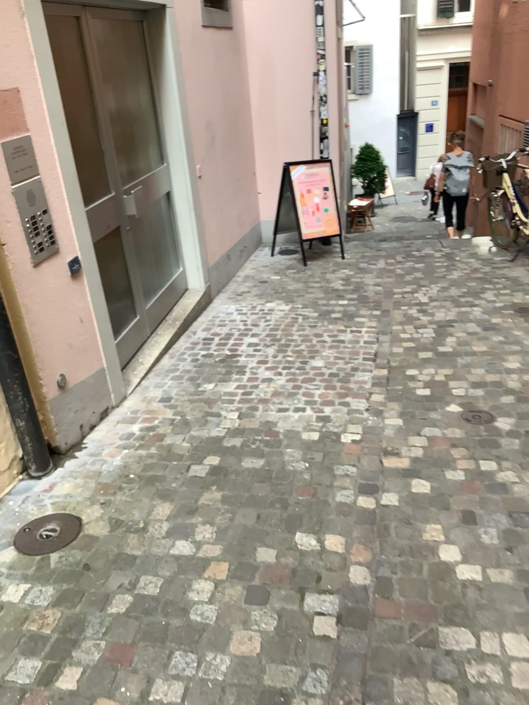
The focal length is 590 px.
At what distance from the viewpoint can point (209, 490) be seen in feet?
8.57

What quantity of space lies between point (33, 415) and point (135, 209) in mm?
2118

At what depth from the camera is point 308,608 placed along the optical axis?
1925 millimetres

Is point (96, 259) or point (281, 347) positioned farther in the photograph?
point (281, 347)

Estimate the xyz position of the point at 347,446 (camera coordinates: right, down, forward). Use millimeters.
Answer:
(418, 505, 2941)

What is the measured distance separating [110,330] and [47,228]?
114 cm

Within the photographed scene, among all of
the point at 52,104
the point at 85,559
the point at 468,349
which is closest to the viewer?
the point at 85,559

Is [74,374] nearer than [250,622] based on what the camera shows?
No

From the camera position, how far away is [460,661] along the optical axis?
5.66 ft

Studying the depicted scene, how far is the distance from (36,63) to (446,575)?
2.71 m

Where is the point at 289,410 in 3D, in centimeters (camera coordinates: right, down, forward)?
(15, 38, 338)

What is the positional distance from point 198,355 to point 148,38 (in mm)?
2578

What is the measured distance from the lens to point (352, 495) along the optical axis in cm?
253

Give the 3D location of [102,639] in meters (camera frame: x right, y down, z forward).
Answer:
(-0.50, 0.92, 1.84)

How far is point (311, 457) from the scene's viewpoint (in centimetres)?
286

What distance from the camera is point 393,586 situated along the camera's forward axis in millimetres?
2006

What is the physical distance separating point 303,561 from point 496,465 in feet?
3.53

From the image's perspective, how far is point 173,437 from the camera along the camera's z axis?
3.12 m

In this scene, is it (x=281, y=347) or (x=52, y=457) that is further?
(x=281, y=347)

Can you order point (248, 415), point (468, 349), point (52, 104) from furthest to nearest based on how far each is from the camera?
point (468, 349)
point (248, 415)
point (52, 104)

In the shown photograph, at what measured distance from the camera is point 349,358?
13.4 feet

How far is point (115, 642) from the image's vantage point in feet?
6.00

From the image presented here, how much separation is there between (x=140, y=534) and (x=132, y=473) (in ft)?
1.63
